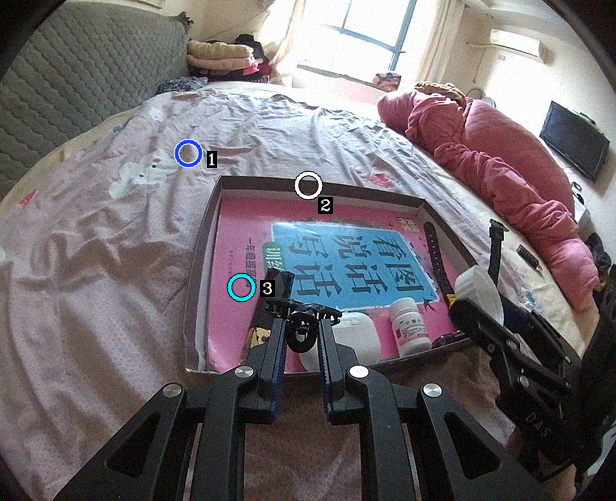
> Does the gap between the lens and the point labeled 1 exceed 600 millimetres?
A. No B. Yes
A.
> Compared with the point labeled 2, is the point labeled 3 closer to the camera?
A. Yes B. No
A.
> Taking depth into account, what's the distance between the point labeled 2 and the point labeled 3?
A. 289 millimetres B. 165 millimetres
B.
